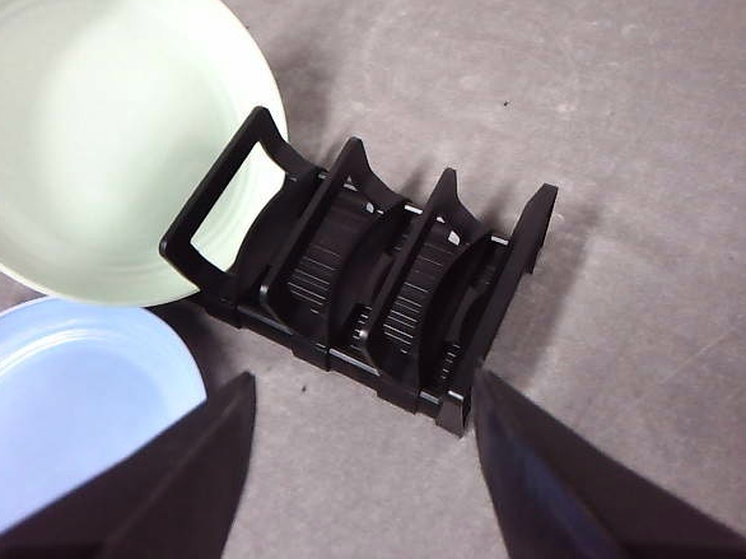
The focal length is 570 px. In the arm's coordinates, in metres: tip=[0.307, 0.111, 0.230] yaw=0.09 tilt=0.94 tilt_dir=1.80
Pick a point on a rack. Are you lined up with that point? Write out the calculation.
Rack: pixel (364, 285)
Where the gripper would land if it went straight down: (435, 519)
Error right in the picture ≈ -0.032 m
Error up in the picture ≈ 0.123 m
Picture right, in the arm's axes = (cos(yaw), sin(yaw)) = (cos(0.09), sin(0.09)) = (0.996, 0.090)
Picture up, in the arm's axes = (-sin(yaw), cos(yaw)) = (-0.090, 0.996)
Move = error right * picture right + error up * picture up = -0.032 * (0.996, 0.090) + 0.123 * (-0.090, 0.996) = (-0.043, 0.120) m
Target = tip + move = (0.307, 0.111) + (-0.043, 0.120) = (0.264, 0.231) m
Length of the move = sqrt((-0.043)^2 + 0.120^2) = 0.127 m
Lined up (within 0.02 m)? 0.127 >= 0.02, so no
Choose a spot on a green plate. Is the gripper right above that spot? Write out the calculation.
Green plate: pixel (84, 120)
Where the gripper would land if it went straight down: (435, 519)
Error right in the picture ≈ -0.177 m
Error up in the picture ≈ 0.194 m
Picture right, in the arm's axes = (cos(yaw), sin(yaw)) = (cos(0.09), sin(0.09)) = (0.996, 0.090)
Picture up, in the arm's axes = (-sin(yaw), cos(yaw)) = (-0.090, 0.996)
Move = error right * picture right + error up * picture up = -0.177 * (0.996, 0.090) + 0.194 * (-0.090, 0.996) = (-0.194, 0.177) m
Target = tip + move = (0.307, 0.111) + (-0.194, 0.177) = (0.113, 0.288) m
Length of the move = sqrt((-0.194)^2 + 0.177^2) = 0.263 m
Lined up (within 0.02 m)? 0.263 >= 0.02, so no
